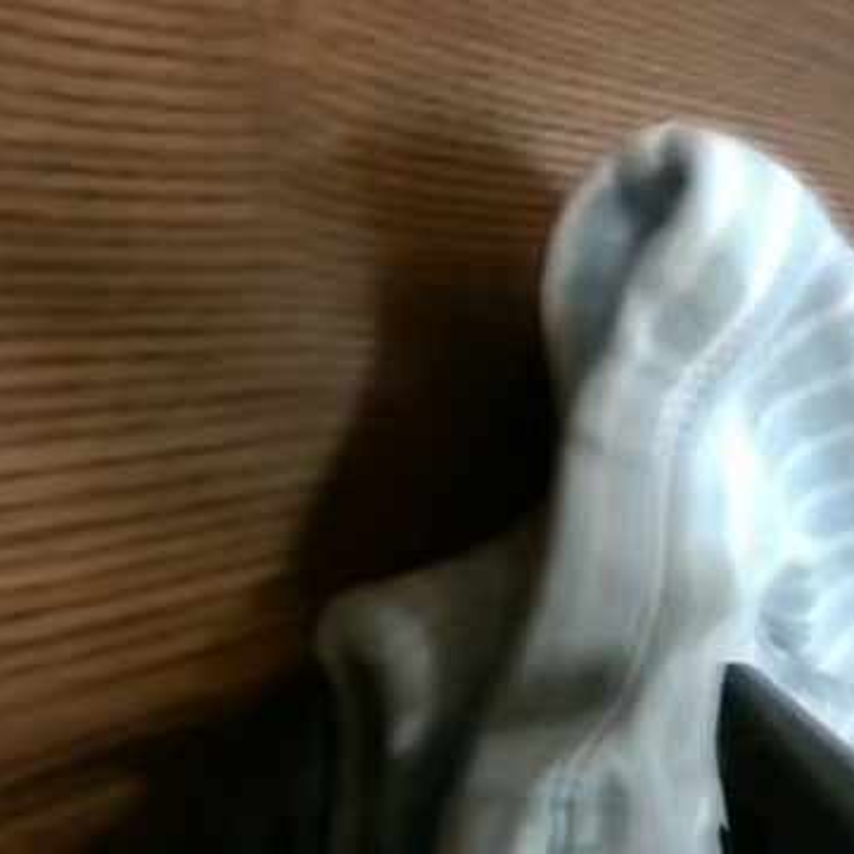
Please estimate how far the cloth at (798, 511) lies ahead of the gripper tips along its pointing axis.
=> Still 5.0cm.
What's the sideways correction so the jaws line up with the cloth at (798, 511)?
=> 5.0cm to the right.
